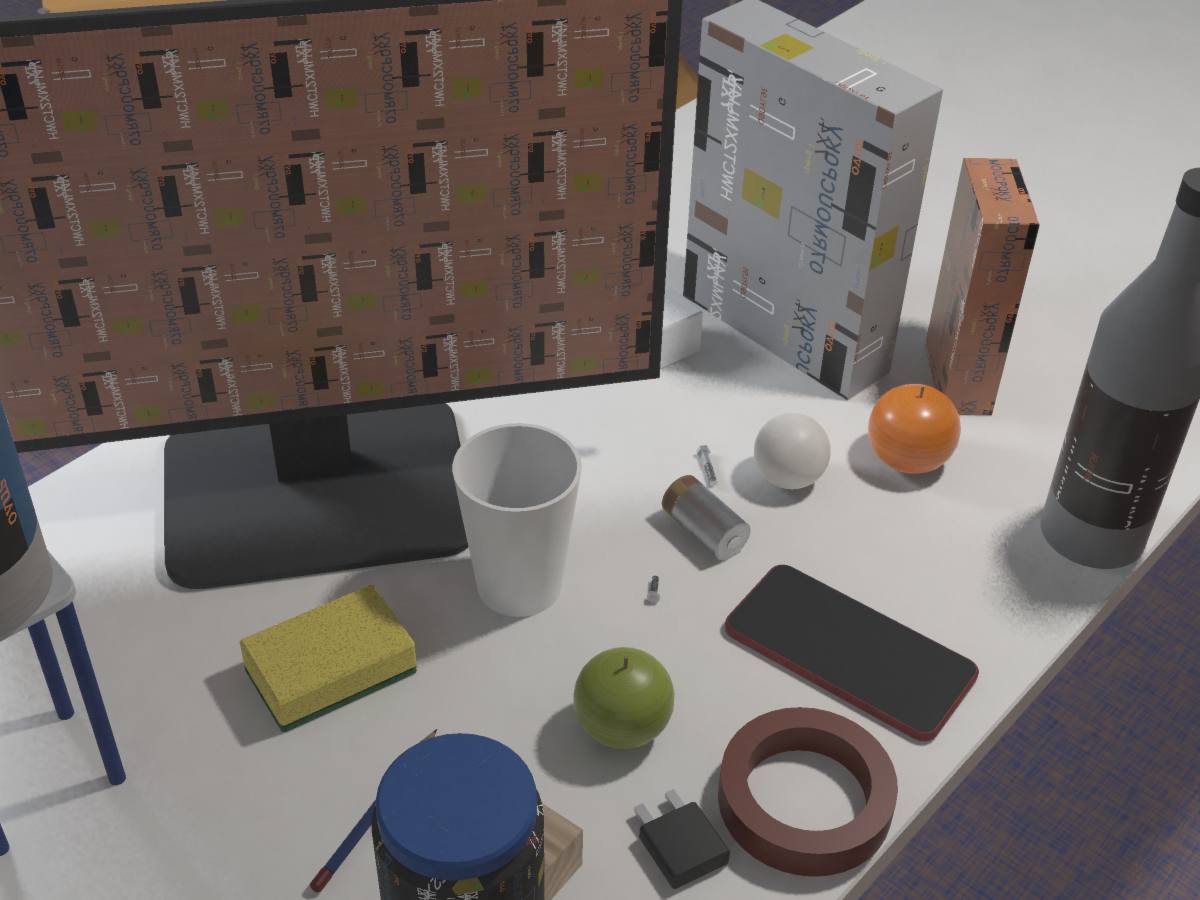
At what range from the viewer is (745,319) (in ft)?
4.281

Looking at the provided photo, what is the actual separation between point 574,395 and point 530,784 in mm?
498

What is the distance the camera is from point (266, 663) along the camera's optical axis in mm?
1008

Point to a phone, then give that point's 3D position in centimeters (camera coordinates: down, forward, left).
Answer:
(853, 651), at (13.5, 105.4, -17.0)

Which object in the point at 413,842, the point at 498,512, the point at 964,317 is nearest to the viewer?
the point at 413,842

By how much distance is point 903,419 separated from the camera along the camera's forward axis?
1156 millimetres

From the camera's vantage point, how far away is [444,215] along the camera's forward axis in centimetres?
102.3

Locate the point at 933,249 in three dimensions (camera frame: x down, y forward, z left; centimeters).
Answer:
(-18.0, 141.4, -29.9)

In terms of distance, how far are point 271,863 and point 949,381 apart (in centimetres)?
62.4

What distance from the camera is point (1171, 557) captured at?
2.179 metres

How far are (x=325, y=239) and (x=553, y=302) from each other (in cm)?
16.5

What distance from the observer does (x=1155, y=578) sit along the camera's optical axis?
2.149 metres

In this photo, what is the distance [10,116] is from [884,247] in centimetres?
61.0

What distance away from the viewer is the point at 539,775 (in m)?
0.985

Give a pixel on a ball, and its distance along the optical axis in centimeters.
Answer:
(792, 450), 114.2 centimeters

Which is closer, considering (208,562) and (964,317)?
(208,562)

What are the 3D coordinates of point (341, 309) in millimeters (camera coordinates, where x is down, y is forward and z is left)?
(-94, 1056, 173)

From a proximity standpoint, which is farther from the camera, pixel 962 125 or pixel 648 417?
pixel 962 125

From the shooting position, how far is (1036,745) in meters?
1.937
